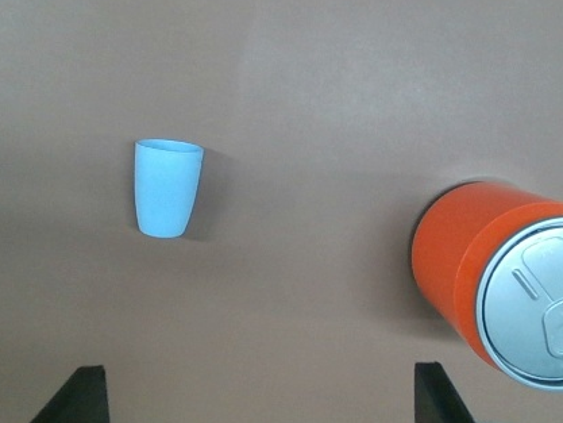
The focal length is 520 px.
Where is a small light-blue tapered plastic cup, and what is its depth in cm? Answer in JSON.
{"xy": [168, 165], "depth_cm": 58.2}
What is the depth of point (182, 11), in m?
0.629
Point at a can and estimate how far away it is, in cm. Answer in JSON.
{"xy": [540, 284], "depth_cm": 47.7}
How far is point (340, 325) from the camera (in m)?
0.686
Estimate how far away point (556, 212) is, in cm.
48.6
